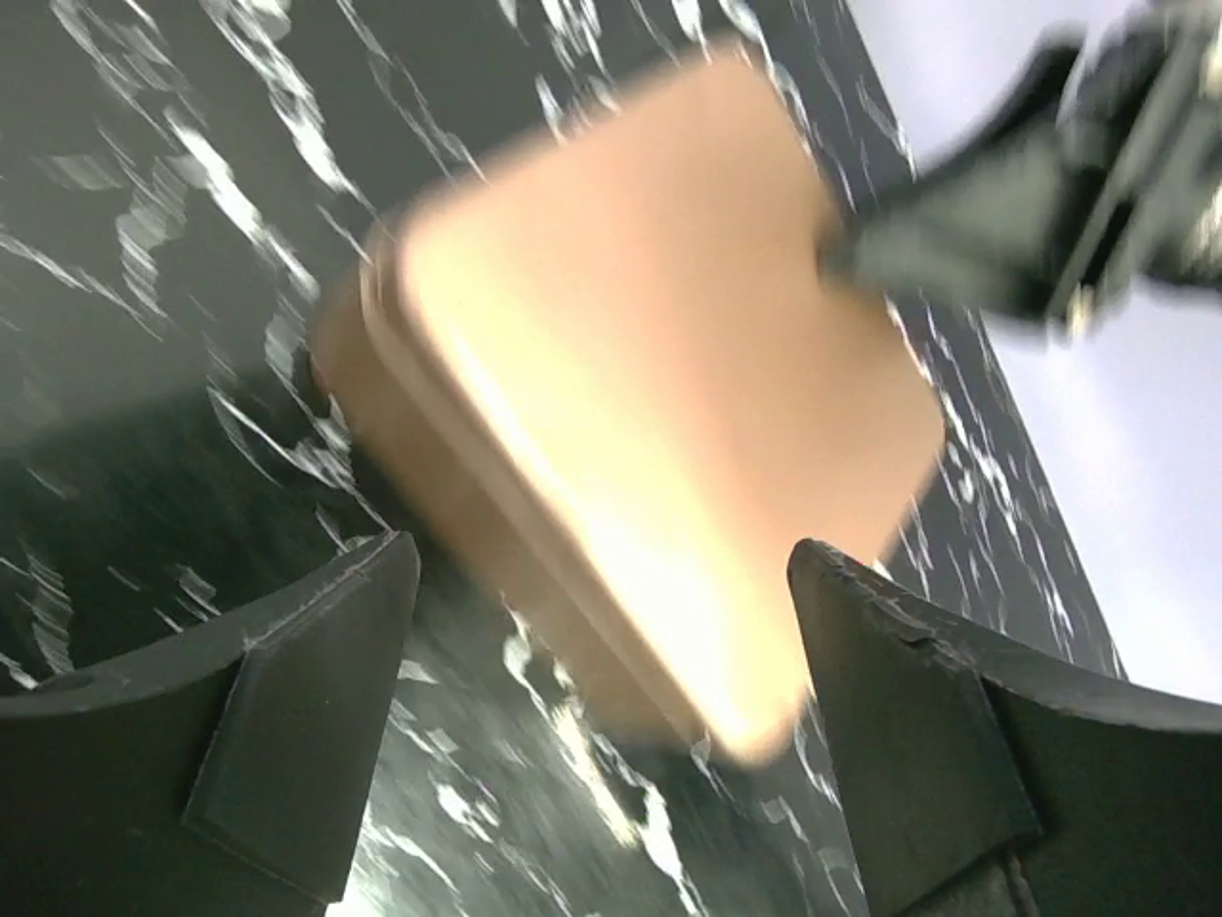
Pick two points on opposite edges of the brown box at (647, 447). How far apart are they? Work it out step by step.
True span ≈ 18.6 cm
Opposite edges: (454, 552), (889, 317)
Apparent span = √((889 − 454)² + (552 − 317)²) = 494 px
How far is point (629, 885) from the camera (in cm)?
26.0
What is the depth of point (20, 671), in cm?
17.5
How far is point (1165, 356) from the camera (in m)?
0.48
